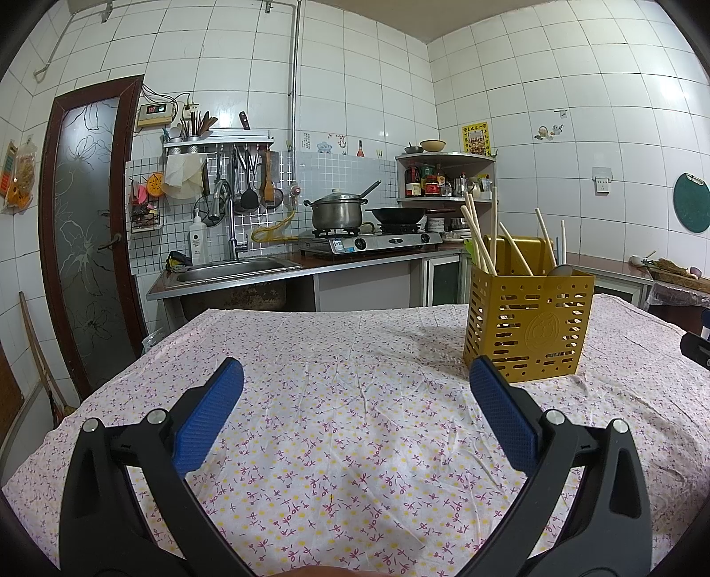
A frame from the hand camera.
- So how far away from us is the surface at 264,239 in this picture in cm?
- Approximately 139.8 cm
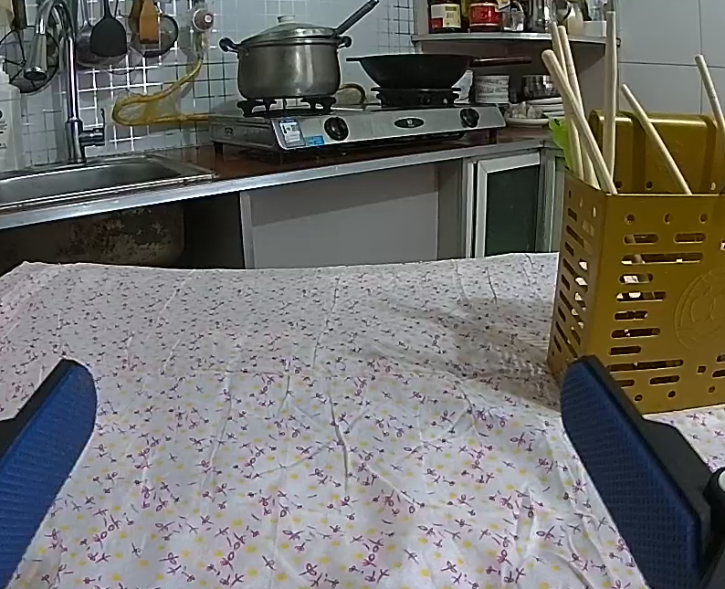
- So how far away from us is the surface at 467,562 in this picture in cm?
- Approximately 20.8 cm
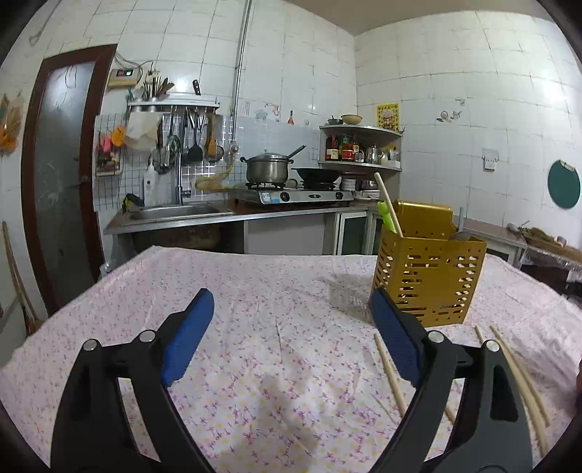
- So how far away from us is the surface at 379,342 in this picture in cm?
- Approximately 23.1 cm
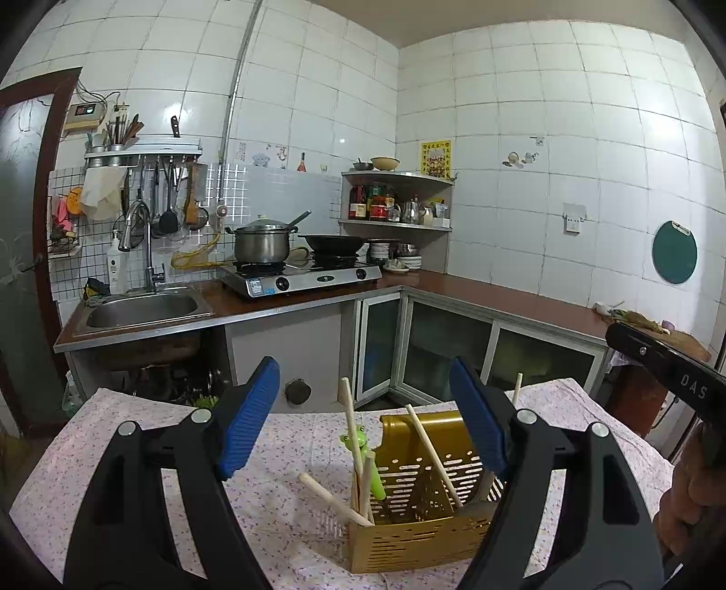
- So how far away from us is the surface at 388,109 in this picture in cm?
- Approximately 188.5 cm
